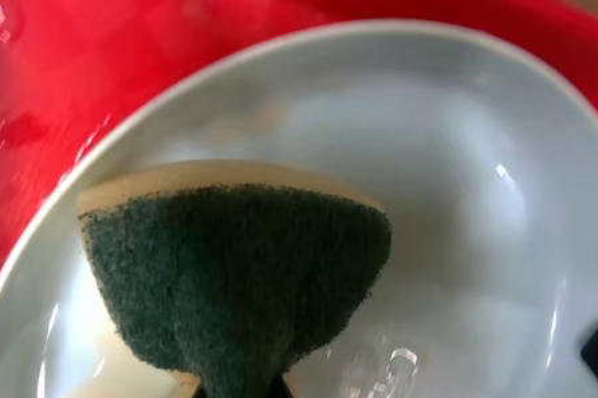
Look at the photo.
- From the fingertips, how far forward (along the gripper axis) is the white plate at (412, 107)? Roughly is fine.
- 4 cm
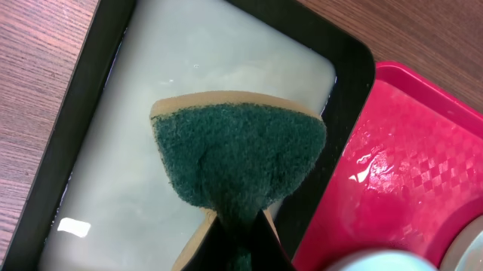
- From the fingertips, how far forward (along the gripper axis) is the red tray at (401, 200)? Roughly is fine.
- 14 cm
